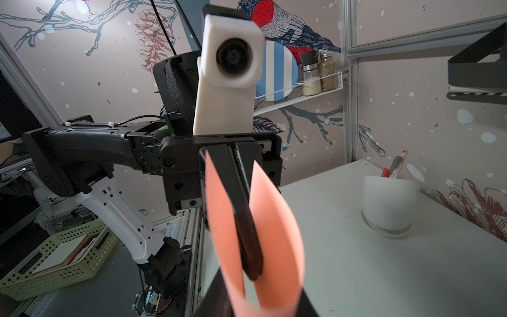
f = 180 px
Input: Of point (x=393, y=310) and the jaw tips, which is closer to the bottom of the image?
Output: Point (x=393, y=310) is closer to the bottom edge than the jaw tips.
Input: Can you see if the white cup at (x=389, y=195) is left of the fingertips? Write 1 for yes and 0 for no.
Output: 0
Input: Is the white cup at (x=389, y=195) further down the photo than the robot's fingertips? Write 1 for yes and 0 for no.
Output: 0.
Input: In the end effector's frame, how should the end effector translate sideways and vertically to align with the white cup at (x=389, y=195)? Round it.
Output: You'd move 31 centimetres to the right and 17 centimetres down.
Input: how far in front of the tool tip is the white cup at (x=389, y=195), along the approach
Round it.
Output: That'd be 27 centimetres.
